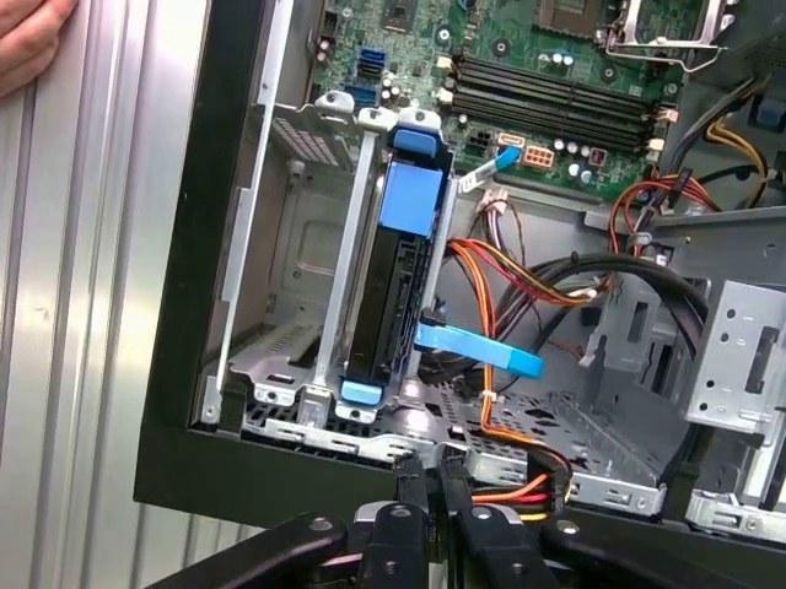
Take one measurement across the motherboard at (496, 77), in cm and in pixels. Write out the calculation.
Physical size ≈ 24.3 cm
Endpoints: (315, 42), (676, 112)
Size in pixels = √((676 − 315)² + (112 − 42)²) = 368 px
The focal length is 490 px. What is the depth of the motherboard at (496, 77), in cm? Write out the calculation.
Distance from the camera = focal length × physical size ÷ size in pixels = 490 × 24.3 ÷ 368 = 32.4 cm
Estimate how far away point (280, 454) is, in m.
0.194
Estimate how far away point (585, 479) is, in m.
0.201
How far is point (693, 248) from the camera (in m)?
0.284
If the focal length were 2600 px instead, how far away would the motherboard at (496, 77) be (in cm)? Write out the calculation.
Distance from the camera = focal length × physical size ÷ size in pixels = 2600 × 24.3 ÷ 368 = 171.7 cm
